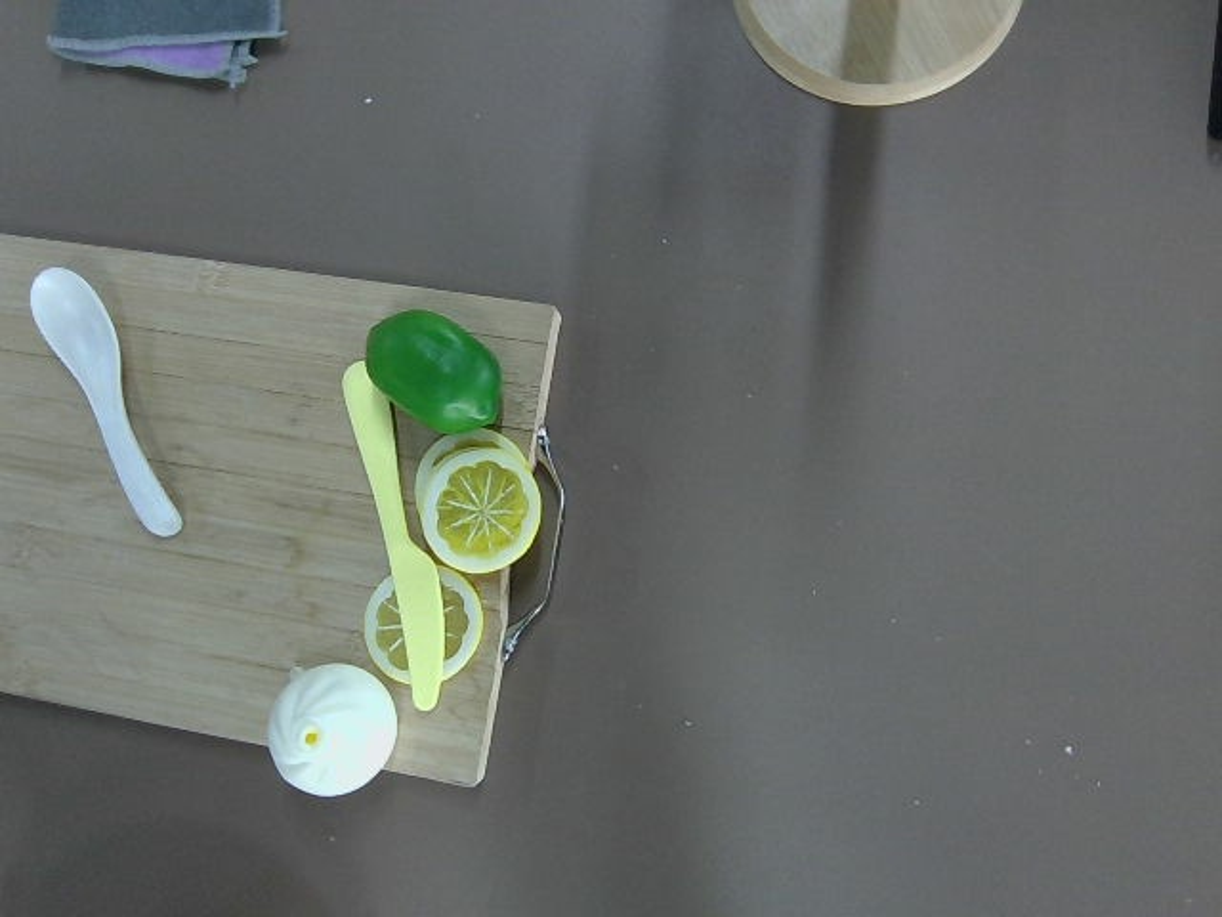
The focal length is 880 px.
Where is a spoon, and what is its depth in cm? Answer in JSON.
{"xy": [69, 314], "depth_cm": 45.1}
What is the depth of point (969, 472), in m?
0.427
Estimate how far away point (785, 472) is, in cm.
43.6
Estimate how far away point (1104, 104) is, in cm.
44.0
